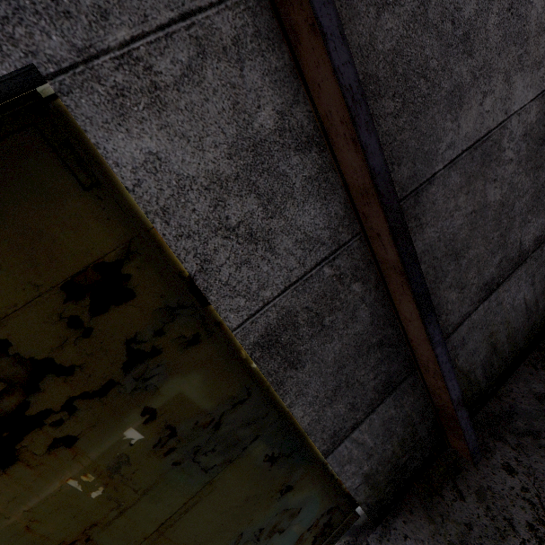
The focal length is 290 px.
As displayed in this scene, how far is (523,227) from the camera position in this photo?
8.57 feet

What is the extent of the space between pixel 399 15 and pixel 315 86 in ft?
2.47

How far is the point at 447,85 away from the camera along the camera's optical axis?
1877 mm

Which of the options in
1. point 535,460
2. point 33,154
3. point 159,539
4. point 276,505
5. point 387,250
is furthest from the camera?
point 535,460

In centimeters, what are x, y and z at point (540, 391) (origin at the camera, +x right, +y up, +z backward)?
(264, -117, -288)

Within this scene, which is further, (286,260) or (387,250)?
(387,250)

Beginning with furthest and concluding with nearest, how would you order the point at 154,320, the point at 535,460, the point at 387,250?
1. the point at 535,460
2. the point at 387,250
3. the point at 154,320

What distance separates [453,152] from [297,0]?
1.46 metres

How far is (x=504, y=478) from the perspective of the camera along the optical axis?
2505 mm

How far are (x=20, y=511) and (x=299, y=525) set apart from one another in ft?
6.77

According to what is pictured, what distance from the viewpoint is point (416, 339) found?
7.06 feet

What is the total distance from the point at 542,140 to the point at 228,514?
12.9 ft

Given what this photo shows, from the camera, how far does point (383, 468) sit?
97.7 inches

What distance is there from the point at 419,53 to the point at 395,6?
29 cm

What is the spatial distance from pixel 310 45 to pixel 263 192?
2.26 ft

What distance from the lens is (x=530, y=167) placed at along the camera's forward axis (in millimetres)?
2457

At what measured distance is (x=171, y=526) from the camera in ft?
6.44

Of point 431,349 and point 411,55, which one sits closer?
point 411,55

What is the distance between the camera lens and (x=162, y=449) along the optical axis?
1.81 metres

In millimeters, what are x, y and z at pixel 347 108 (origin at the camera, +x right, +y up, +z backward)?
(343, 761, -1322)

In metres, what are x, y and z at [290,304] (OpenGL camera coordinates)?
(0.11, -0.19, -1.72)

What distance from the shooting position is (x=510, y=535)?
2.23 m

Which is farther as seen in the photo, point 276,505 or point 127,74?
point 276,505
